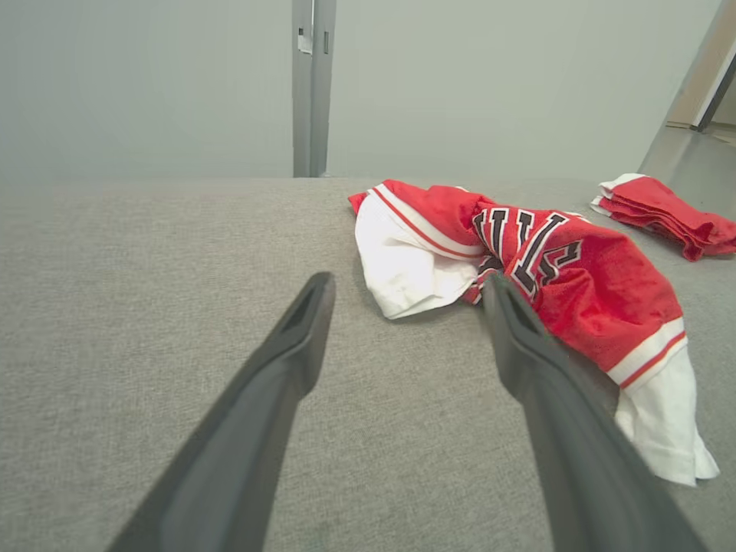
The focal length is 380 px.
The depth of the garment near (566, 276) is 239 mm.
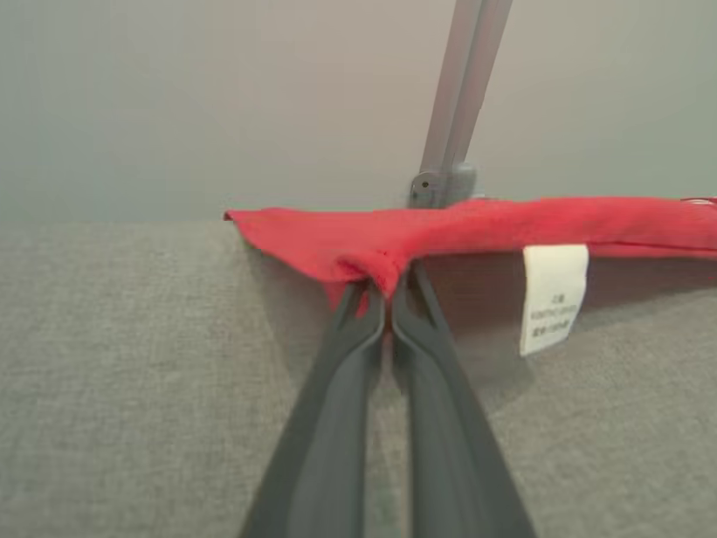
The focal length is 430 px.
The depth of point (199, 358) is 138 mm.
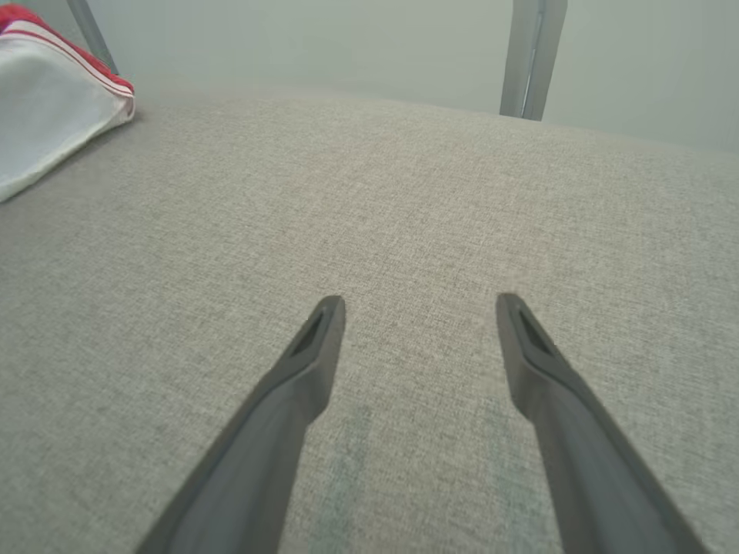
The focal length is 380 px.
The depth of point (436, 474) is 125 mm.
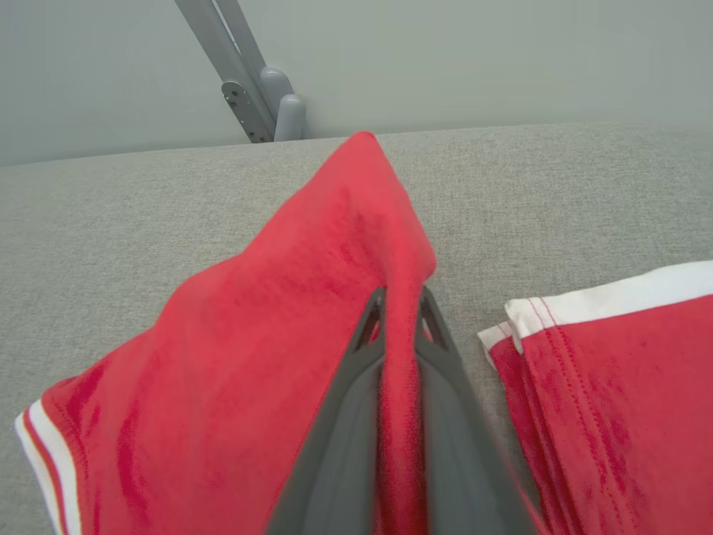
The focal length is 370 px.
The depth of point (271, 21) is 436 mm.
